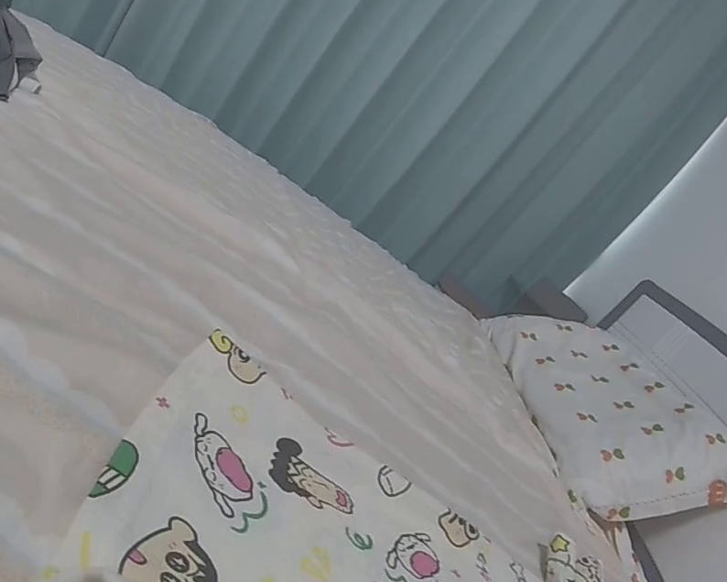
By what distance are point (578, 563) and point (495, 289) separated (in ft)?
4.288

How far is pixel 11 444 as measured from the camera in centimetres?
14.5

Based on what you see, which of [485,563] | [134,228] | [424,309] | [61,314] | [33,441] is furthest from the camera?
[424,309]

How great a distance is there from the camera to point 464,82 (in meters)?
1.473

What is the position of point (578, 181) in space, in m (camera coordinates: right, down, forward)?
(0.716, -0.378, 1.623)

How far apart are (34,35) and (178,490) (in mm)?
1140

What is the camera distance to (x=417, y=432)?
45.5 centimetres

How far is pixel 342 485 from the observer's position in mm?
286

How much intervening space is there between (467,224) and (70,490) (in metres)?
1.586

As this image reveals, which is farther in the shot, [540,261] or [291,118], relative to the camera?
[540,261]

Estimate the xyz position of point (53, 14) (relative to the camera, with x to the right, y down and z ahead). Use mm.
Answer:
(-864, -924, 1216)

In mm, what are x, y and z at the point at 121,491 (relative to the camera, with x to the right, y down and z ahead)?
(-97, 80, 164)

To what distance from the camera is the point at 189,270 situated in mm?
382

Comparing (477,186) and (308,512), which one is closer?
(308,512)

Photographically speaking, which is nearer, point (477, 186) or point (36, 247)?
point (36, 247)

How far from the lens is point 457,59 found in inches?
57.02

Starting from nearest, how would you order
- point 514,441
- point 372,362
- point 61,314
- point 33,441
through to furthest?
point 33,441 < point 61,314 < point 372,362 < point 514,441

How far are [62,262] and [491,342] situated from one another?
109.0 cm

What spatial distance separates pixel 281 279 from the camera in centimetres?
51.6

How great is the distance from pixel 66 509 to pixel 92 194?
12.67 inches

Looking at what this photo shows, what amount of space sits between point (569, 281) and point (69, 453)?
1.801 m

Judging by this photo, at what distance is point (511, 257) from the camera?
1696mm

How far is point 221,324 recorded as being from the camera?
0.345 meters
